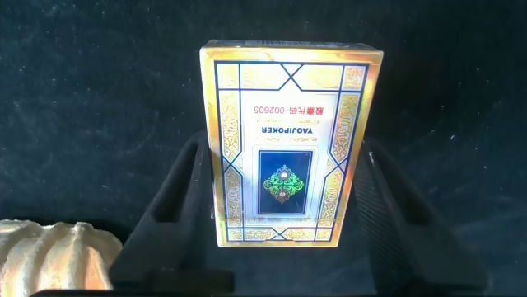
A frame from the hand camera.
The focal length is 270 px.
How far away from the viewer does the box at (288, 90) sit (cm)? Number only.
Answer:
10.2
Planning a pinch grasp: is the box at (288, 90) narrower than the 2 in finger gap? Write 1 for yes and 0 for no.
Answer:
0
